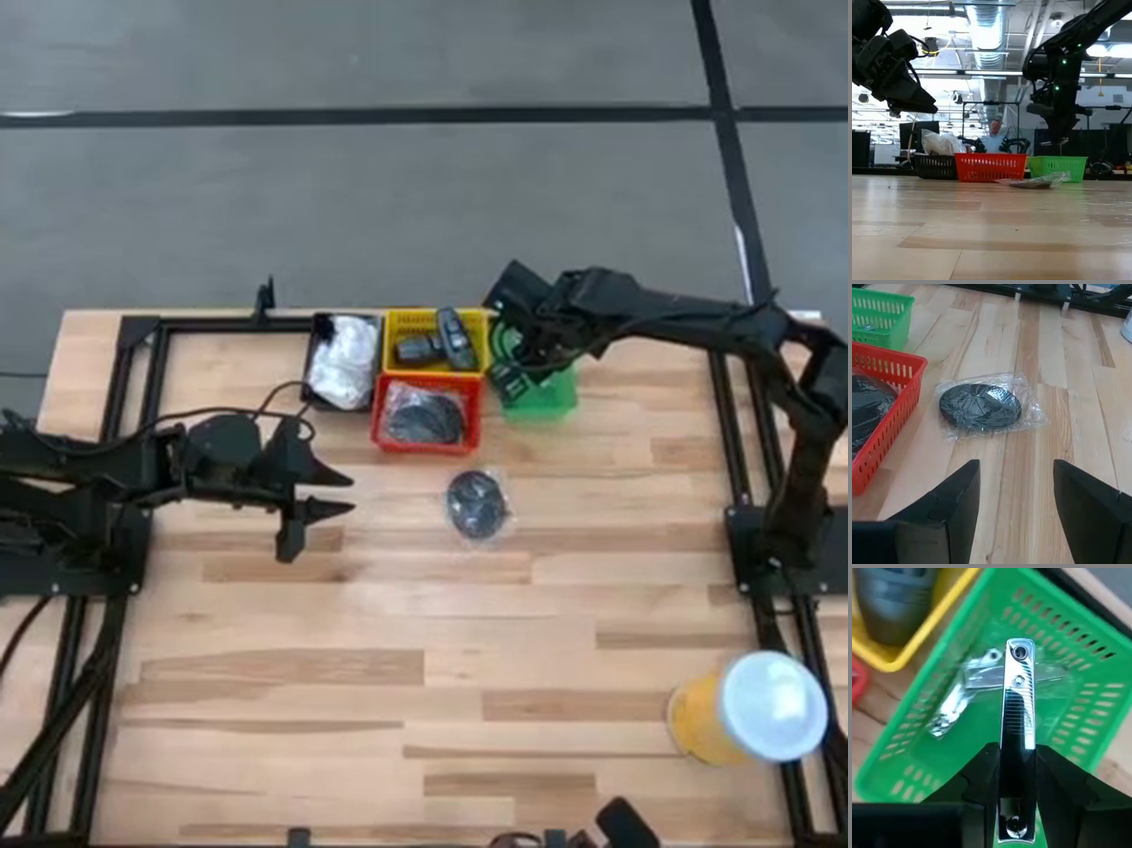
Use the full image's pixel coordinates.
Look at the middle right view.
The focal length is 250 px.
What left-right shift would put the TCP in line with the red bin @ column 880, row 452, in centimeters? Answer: left 11.5 cm
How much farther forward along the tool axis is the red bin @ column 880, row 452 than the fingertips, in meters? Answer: around 0.106 m
